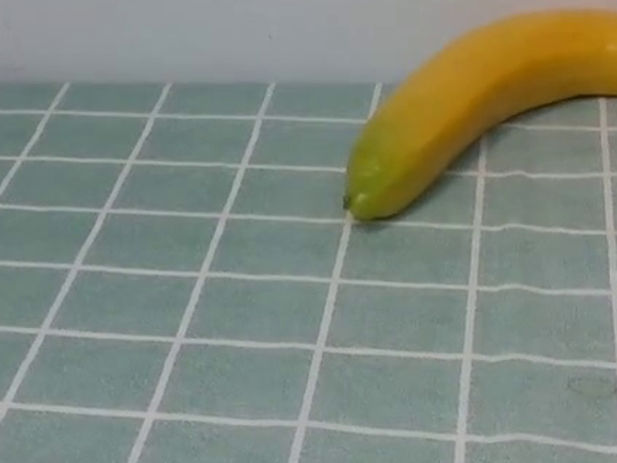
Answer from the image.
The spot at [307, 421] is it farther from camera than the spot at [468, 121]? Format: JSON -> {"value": false}
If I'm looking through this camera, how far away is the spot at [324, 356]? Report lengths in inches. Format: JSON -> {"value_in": 16.3}
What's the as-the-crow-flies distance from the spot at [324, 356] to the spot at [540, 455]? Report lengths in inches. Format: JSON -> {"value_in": 3.1}
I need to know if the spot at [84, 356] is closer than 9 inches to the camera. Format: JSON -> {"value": false}
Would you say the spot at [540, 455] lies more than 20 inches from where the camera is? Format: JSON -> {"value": false}
